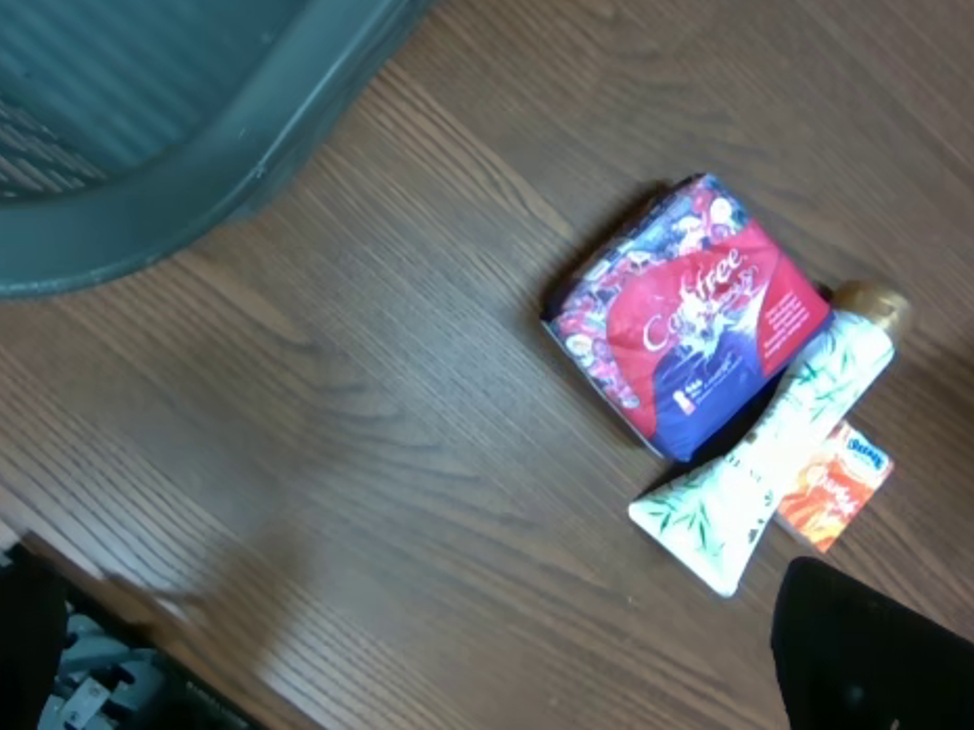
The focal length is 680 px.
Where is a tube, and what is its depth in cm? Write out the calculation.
Pixel: (705, 513)
Opposite edges: (676, 555), (898, 293)
Apparent size = sqrt((898 - 676)^2 + (555 - 293)^2) = 343 px
Actual size: about 21.7 cm
Distance = focal length * actual size / apparent size = 680 * 21.7 / 343 = 43.0 cm
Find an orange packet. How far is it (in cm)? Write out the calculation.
Pixel: (849, 467)
Opposite edges: (794, 534), (868, 444)
Apparent size = sqrt((868 - 794)^2 + (534 - 444)^2) = 117 px
Actual size: about 7.4 cm
Distance = focal length * actual size / apparent size = 680 * 7.4 / 117 = 43.0 cm
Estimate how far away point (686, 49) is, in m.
0.43
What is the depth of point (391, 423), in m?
0.42
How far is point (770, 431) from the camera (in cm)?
39.9
